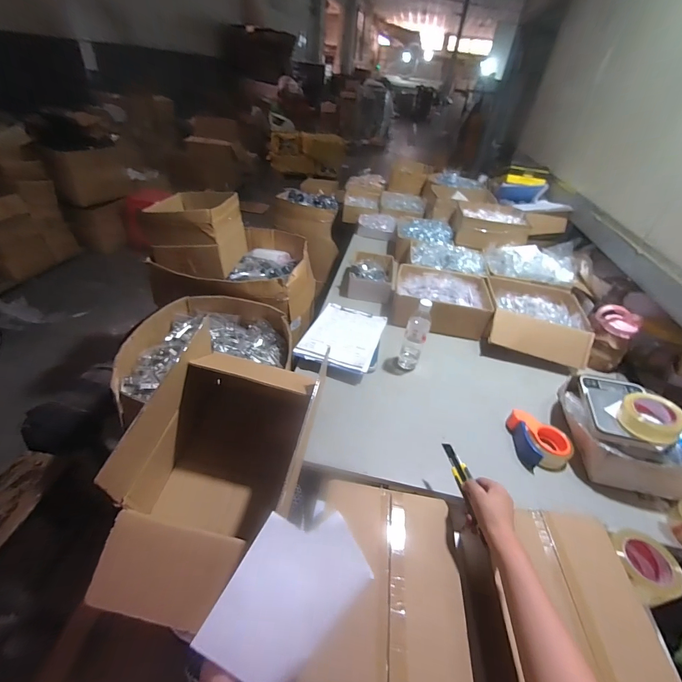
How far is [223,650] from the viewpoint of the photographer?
308 mm

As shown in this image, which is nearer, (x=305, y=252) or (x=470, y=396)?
(x=470, y=396)

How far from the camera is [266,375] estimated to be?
2.062ft

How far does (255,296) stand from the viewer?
1.100 m

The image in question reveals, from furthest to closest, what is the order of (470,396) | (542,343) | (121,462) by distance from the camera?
(542,343) → (470,396) → (121,462)

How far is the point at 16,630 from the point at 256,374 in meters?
1.308

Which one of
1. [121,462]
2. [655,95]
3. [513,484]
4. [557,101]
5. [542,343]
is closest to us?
[121,462]

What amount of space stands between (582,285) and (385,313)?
0.850 meters

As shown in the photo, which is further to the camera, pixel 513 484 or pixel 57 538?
pixel 57 538

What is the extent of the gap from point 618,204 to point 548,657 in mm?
1524

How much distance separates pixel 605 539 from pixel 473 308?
706mm

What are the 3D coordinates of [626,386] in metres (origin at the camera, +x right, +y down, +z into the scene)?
(0.759, 0.120, 0.881)

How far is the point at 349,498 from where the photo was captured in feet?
2.132

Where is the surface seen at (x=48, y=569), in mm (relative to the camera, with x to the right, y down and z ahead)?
(-992, 774, 1124)

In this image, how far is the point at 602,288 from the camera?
1.303m

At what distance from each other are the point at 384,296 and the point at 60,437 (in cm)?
114.6

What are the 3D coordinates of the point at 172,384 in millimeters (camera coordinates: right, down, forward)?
(-279, 71, 545)

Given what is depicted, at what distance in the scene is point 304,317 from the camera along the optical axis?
4.226 ft

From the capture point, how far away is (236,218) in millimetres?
1292

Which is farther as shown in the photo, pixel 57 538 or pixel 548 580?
pixel 57 538

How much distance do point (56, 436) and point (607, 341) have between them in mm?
1750

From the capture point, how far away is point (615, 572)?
0.582 metres

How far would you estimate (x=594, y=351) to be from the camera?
1.096 meters
